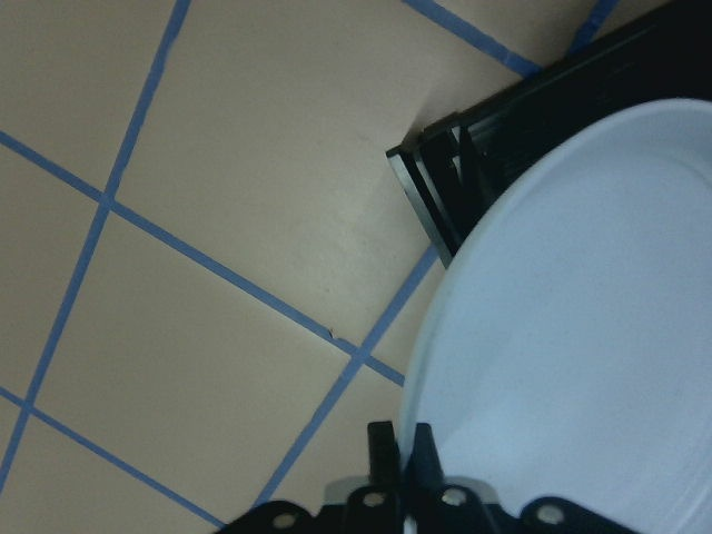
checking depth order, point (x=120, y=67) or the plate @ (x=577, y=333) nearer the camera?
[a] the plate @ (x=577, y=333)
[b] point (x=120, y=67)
a
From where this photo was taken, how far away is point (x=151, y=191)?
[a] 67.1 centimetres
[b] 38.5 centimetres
b
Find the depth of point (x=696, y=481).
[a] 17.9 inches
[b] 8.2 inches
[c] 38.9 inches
b
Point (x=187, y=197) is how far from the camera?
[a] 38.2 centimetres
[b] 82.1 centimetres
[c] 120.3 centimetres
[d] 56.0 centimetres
a
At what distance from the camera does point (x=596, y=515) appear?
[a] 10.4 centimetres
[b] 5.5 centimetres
a
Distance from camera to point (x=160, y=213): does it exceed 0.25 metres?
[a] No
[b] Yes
b
